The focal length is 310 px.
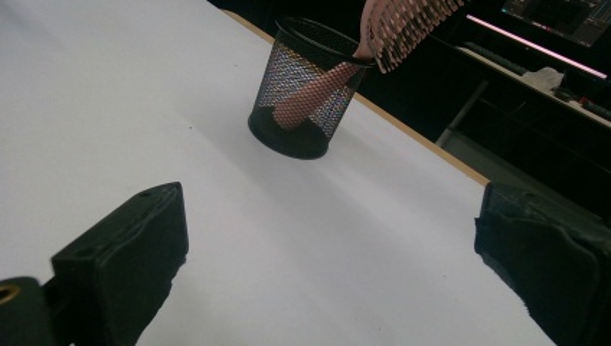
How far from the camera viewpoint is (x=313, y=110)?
256 millimetres

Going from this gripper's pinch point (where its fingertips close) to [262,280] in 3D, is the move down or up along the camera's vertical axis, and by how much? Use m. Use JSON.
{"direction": "down", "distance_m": 0.050}

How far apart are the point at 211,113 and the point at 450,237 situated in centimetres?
24.1

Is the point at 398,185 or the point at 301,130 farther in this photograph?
the point at 398,185

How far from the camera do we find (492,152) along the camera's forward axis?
5.165 feet

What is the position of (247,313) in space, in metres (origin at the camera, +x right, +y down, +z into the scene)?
(-0.028, 0.068, 0.152)

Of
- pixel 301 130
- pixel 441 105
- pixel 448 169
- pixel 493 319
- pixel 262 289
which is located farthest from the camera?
pixel 441 105

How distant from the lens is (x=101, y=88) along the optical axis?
0.830 ft

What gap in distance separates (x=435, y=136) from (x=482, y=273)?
152.7 centimetres

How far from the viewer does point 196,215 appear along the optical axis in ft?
0.615

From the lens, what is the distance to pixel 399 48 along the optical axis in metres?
0.229

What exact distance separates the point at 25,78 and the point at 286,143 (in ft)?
0.651

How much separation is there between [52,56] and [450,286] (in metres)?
0.366

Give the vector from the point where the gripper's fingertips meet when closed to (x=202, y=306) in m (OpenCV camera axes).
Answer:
(-0.057, 0.054, 0.034)

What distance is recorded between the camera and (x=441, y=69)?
1.561 meters

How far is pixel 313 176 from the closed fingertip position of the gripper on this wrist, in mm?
154

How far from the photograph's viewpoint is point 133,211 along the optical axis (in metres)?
0.072

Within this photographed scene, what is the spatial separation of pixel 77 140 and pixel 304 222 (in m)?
0.157

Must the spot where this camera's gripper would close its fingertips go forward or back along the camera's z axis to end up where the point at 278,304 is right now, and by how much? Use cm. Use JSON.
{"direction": "forward", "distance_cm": 4.9}

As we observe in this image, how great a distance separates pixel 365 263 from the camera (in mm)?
208

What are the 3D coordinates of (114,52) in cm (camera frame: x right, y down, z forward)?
(-18.8, -12.1, 30.8)

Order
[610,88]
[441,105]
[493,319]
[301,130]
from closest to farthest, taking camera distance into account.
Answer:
1. [493,319]
2. [301,130]
3. [610,88]
4. [441,105]

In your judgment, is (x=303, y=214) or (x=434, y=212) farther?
(x=434, y=212)

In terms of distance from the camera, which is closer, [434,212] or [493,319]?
[493,319]

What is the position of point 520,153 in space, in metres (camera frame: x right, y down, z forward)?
(1.059, -0.100, 1.516)

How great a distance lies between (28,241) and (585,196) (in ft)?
6.132

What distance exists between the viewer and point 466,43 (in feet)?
4.420
